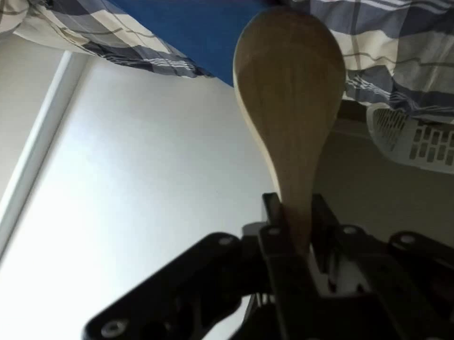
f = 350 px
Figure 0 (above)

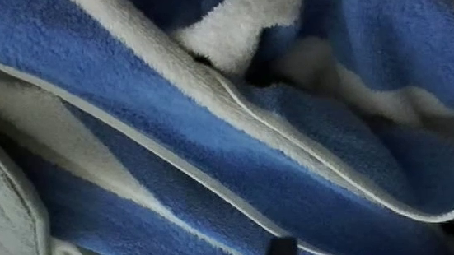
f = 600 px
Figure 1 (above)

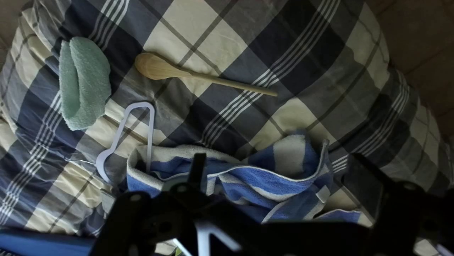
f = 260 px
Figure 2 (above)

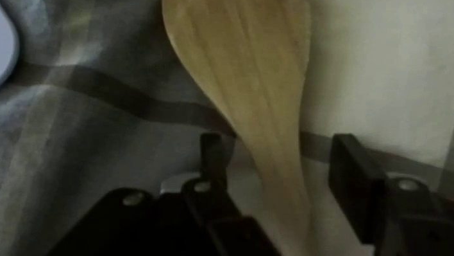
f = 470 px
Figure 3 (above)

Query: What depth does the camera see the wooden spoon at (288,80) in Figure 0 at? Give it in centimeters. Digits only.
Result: 15.7
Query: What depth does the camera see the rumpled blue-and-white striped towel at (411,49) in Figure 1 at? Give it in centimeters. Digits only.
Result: 33.2
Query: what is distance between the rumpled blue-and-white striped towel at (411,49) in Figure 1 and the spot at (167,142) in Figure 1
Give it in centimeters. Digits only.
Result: 17.0
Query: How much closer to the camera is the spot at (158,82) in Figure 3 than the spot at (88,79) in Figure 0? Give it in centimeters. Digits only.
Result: 114.3
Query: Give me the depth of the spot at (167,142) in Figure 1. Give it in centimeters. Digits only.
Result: 40.9
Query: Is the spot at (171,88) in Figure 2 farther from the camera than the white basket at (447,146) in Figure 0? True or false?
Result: False.
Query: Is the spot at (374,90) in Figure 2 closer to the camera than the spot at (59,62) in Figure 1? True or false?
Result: False.
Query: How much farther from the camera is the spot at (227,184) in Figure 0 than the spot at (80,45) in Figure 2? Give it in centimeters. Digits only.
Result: 62.5
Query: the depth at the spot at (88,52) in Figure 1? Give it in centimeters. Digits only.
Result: 37.8
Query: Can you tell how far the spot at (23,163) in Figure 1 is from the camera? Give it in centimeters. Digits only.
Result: 44.5
